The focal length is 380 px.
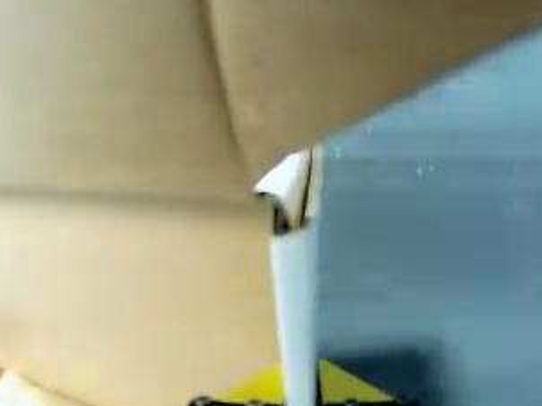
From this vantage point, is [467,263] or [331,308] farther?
[331,308]

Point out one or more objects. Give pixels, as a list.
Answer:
- lid [60, 8]

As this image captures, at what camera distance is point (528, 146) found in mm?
146

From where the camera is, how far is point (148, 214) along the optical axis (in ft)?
0.319

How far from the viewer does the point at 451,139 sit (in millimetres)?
166

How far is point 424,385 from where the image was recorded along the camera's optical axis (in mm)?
143

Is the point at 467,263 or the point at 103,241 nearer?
the point at 103,241

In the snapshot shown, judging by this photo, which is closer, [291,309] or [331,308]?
[291,309]

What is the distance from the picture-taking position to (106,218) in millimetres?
100

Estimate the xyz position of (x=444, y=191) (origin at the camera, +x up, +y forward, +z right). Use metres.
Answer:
(0.006, 0.162, 0.080)

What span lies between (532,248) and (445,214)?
0.044 metres

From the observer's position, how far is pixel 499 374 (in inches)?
5.05

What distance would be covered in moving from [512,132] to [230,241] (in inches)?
5.68

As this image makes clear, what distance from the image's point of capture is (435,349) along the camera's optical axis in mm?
146

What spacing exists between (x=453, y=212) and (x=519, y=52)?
0.098m

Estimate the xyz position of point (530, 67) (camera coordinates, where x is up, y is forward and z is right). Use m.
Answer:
(0.073, 0.152, 0.133)

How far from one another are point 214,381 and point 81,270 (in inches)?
2.36

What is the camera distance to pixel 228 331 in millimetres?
109
